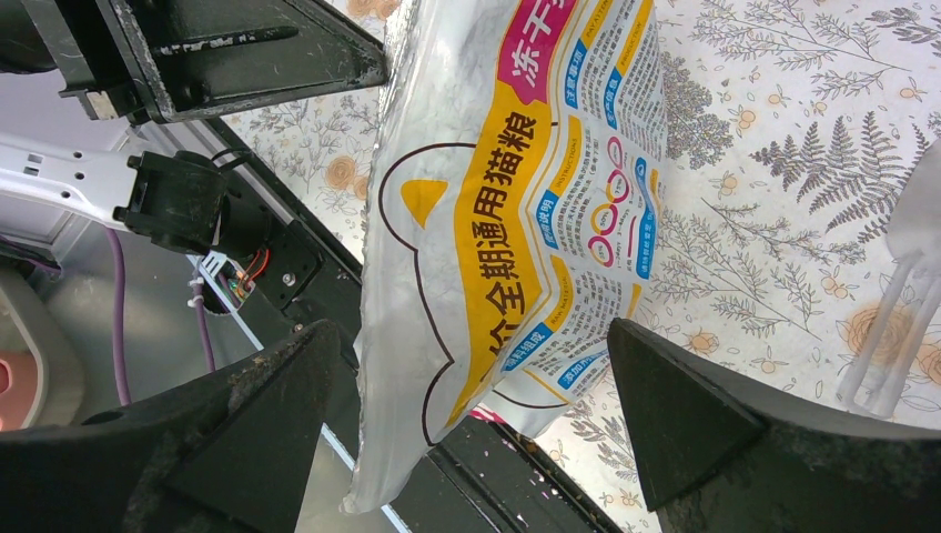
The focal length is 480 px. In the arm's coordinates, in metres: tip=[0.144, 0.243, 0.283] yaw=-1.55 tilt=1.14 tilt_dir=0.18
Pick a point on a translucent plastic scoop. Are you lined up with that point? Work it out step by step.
Translucent plastic scoop: pixel (916, 215)
Going straight down, the gripper lands at: (524, 347)
Gap right in the picture ~ 0.242 m
Gap up in the picture ~ 0.104 m
Picture right, in the arm's axes = (cos(yaw), sin(yaw)) = (cos(-1.55), sin(-1.55)) = (0.021, -1.000)
Picture up, in the arm's axes = (-sin(yaw), cos(yaw)) = (1.000, 0.021)
Move = gap right * picture right + gap up * picture up = 0.242 * (0.021, -1.000) + 0.104 * (1.000, 0.021) = (0.109, -0.240) m
Goal = tip + move = (0.144, 0.243) + (0.109, -0.240) = (0.253, 0.003) m
Length of the move = sqrt(0.109**2 + (-0.240)**2) = 0.264 m
Lined up (within 0.02 m)? 0.264 >= 0.02, so no
